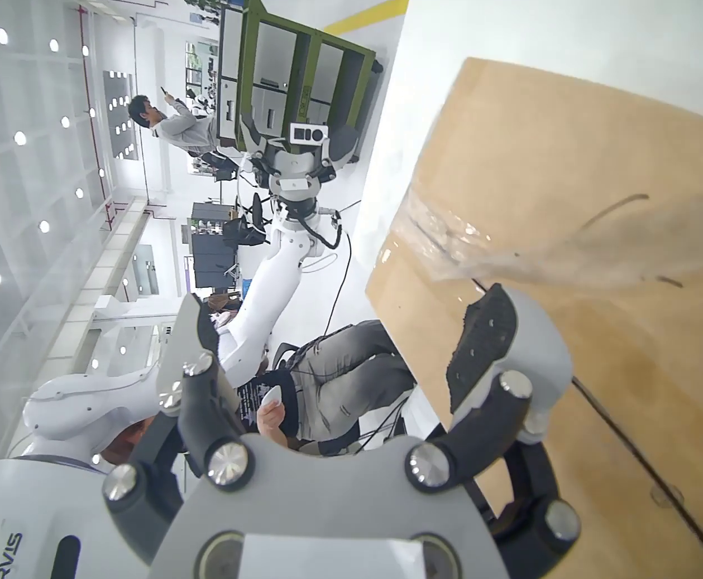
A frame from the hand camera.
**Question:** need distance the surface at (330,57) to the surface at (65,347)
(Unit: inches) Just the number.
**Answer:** 235.1

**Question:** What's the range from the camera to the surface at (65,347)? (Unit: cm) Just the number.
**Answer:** 413.3

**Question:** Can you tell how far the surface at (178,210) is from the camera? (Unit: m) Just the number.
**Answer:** 5.462

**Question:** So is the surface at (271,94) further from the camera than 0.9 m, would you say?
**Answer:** yes

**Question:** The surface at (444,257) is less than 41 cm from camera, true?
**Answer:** yes

